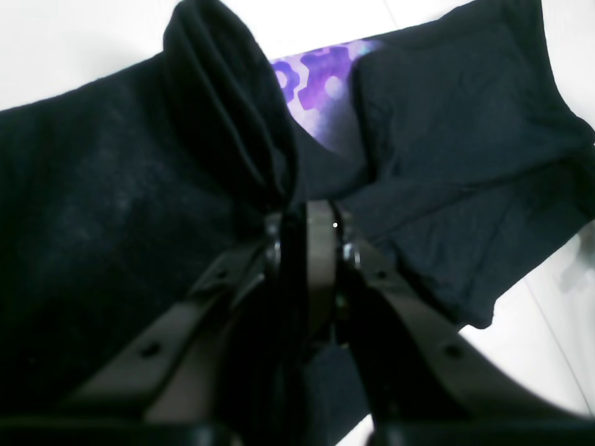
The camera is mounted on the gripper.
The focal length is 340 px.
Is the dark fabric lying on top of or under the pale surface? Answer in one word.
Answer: On
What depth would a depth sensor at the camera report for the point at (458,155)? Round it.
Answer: 21 cm
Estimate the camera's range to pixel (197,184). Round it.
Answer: 14 cm
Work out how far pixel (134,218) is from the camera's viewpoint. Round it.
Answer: 13 cm
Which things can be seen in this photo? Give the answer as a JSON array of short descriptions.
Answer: ["dark fabric", "purple patterned fabric", "white surface", "dark gripper"]
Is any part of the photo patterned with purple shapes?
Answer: Yes, a small patch near the top has purple flower-like shapes on it.
